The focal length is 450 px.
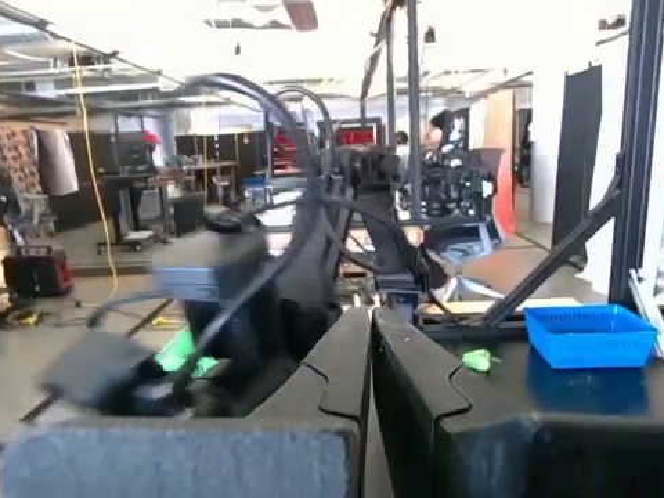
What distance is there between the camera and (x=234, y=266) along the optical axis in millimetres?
244

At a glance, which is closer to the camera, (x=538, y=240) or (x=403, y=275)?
(x=403, y=275)

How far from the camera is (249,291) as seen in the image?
246 millimetres

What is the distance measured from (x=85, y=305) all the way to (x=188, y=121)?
2.15 meters

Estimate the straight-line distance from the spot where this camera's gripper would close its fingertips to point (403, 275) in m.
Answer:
0.65

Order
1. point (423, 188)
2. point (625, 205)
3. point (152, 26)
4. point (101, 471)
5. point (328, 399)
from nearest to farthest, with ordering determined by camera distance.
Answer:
point (101, 471) < point (328, 399) < point (625, 205) < point (423, 188) < point (152, 26)

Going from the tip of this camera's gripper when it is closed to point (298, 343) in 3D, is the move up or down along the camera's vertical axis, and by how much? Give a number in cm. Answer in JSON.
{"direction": "down", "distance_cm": 4.5}

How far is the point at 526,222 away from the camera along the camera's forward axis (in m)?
4.65

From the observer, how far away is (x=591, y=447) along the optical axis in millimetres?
34

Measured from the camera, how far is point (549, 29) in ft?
13.74

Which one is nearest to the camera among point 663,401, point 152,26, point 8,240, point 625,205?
point 663,401

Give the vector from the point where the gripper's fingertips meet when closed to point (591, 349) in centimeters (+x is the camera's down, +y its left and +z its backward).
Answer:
(11.9, -34.8, -50.4)

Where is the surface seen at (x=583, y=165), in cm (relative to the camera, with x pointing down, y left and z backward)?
(-67.0, -201.0, -357.0)

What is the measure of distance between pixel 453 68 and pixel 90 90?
11.866 feet

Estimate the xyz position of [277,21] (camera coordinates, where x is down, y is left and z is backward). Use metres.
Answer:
(-2.260, 0.543, -4.449)

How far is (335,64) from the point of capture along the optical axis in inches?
181.89

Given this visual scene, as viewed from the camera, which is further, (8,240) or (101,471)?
(8,240)

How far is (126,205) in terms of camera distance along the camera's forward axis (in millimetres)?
4771

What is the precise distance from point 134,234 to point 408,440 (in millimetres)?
5226

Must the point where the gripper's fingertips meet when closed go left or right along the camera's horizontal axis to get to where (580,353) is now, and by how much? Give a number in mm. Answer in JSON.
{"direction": "right", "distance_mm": 334}

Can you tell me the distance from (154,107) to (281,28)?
60.38 inches

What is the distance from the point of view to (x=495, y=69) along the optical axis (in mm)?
4402

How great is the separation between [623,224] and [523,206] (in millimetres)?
4302

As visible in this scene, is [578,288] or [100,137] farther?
[100,137]

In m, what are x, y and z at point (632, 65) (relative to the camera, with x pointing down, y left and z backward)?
(-0.268, -0.440, -0.651)

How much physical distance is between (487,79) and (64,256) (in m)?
4.29

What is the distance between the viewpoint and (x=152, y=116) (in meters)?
4.66
